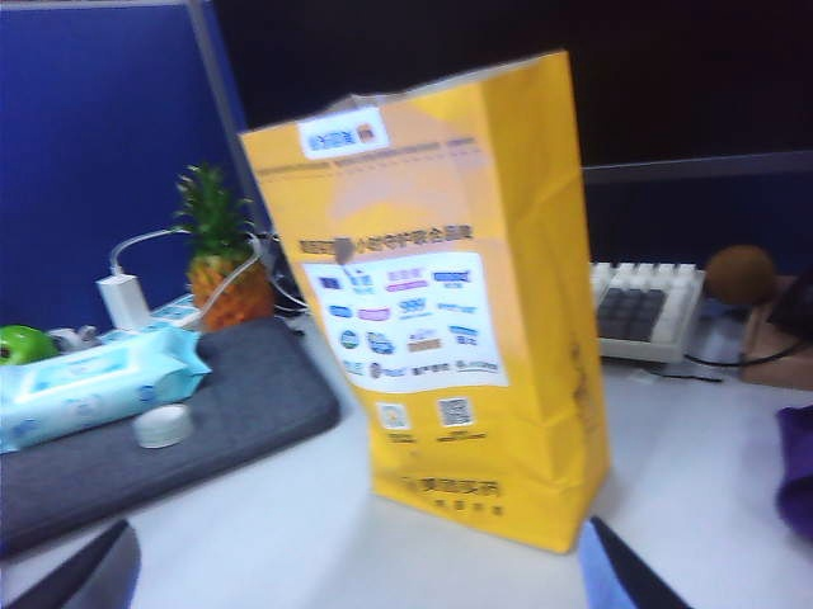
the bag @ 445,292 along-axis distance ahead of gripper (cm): 20.5
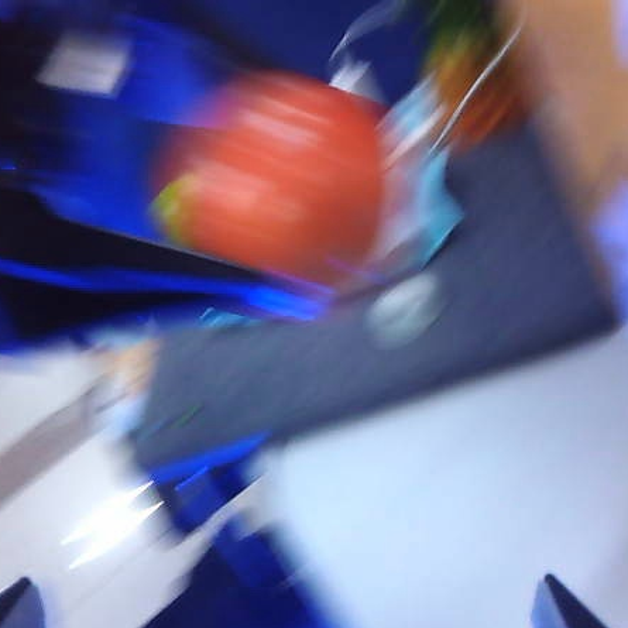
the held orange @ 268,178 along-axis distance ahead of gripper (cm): 11.0
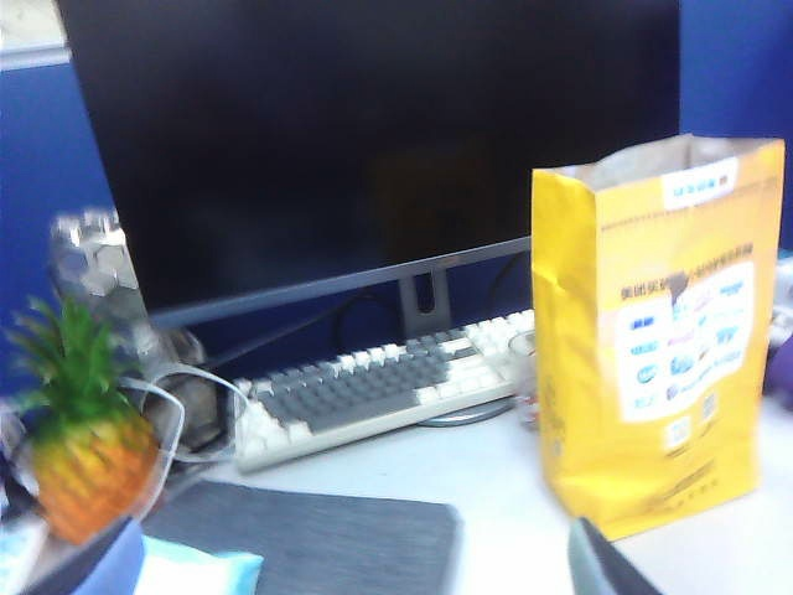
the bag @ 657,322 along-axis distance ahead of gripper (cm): 25.2
